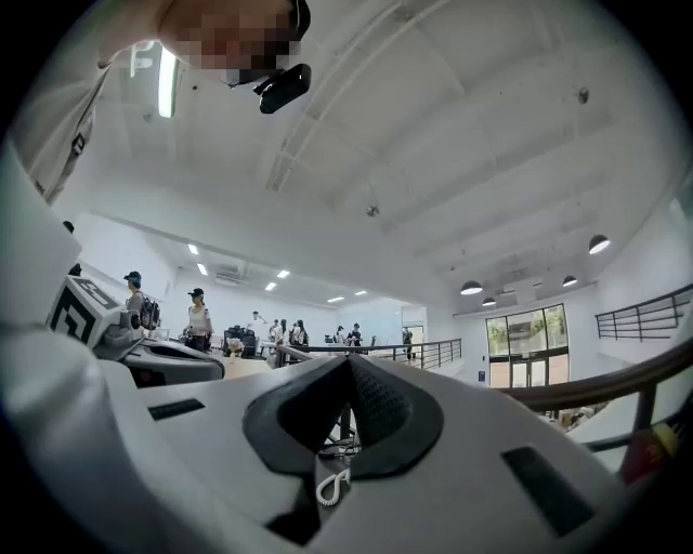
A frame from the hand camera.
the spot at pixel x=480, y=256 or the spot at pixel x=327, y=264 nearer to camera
spot at pixel x=327, y=264
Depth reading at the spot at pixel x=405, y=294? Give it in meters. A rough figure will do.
4.2
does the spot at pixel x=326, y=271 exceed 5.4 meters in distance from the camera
no
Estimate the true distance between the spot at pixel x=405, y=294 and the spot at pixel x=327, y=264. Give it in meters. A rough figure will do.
2.4
